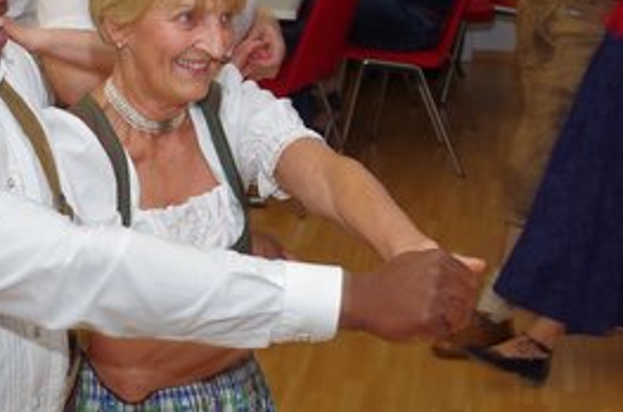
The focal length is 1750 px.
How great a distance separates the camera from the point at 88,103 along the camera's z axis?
2351 millimetres

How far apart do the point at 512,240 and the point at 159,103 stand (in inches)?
127

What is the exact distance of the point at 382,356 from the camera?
5.32 metres

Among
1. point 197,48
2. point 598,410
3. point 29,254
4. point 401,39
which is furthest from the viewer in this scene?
point 401,39

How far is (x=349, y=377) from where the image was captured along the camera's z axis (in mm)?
5127

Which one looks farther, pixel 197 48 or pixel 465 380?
pixel 465 380

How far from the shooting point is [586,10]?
5.27 meters

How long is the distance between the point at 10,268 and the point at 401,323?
1.40 feet

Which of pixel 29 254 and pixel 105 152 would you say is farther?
pixel 105 152

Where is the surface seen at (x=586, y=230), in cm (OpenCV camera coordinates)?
(77, 7, 505)

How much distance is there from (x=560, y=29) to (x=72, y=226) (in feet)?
12.1

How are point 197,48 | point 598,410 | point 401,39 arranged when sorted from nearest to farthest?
point 197,48, point 598,410, point 401,39

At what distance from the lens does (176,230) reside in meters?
2.32

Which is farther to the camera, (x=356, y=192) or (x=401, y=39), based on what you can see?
(x=401, y=39)

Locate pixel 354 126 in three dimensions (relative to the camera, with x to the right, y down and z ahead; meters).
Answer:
(0.20, -0.37, 8.19)

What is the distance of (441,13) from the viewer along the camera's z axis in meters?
7.50

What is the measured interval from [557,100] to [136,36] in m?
3.21

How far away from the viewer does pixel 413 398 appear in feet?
16.4

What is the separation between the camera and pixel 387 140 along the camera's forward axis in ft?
26.2

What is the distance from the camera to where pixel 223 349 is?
7.73 ft

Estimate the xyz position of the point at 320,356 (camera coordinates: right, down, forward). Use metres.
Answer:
(0.03, 0.45, 5.28)

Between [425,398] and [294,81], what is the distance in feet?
6.54

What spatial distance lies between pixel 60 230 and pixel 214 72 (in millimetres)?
554
